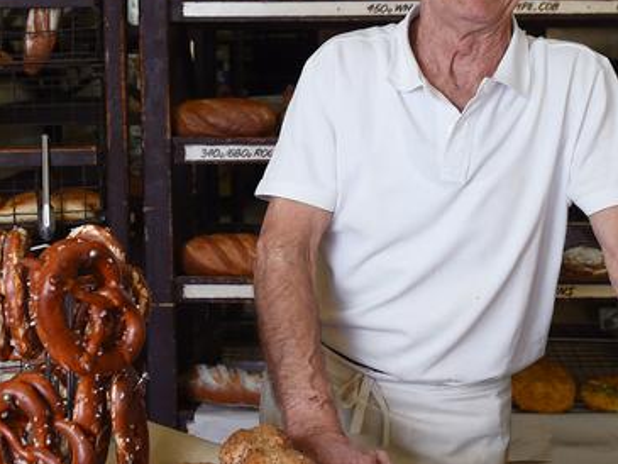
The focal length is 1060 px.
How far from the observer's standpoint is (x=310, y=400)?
5.07 feet

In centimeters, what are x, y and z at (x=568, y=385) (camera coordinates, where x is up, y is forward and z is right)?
(-42, 292, 72)

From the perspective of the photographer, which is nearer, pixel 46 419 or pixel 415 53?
pixel 46 419

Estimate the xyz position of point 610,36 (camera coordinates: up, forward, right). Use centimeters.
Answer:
(87, 470, 135)

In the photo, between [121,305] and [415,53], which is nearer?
[121,305]

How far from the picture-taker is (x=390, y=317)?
1.78 m

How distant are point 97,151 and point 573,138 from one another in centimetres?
133

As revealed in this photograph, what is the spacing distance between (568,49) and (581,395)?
1442 millimetres

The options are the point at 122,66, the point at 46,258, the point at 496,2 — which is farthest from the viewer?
the point at 122,66

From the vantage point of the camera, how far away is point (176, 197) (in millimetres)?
2957

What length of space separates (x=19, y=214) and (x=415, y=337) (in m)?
1.44

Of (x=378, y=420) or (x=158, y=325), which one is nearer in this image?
(x=378, y=420)

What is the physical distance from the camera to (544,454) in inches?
116

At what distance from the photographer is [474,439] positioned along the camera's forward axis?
182 centimetres

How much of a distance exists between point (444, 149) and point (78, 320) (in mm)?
848

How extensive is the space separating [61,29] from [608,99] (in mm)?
1746

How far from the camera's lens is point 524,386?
2.92m

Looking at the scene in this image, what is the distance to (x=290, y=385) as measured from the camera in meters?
1.58

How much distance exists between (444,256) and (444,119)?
0.75 feet

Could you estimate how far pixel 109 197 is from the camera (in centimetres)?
274

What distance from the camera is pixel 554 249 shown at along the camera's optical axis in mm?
1826

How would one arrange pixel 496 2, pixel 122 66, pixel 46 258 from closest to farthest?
pixel 46 258 → pixel 496 2 → pixel 122 66

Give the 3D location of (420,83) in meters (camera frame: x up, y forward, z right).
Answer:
(0.25, 1.75, 0.19)
